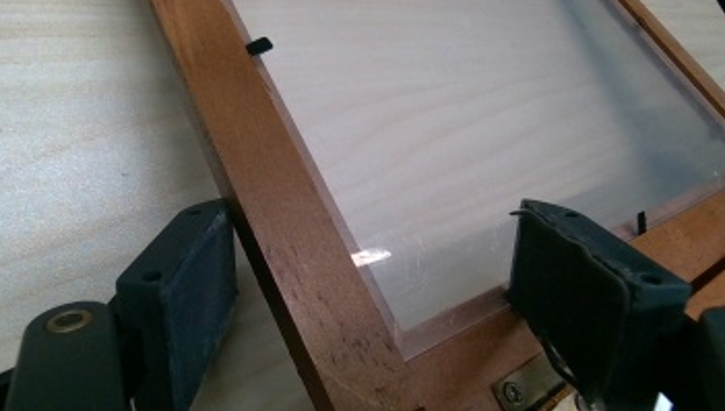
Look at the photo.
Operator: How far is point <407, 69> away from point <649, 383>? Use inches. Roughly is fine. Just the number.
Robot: 6
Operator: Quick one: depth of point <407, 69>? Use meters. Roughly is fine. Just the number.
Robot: 0.18
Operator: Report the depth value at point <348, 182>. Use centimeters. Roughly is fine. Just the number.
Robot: 15
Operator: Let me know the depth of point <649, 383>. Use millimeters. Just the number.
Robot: 69
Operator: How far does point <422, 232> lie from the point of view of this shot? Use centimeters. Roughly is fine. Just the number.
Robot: 16
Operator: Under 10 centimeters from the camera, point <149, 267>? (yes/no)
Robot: Yes
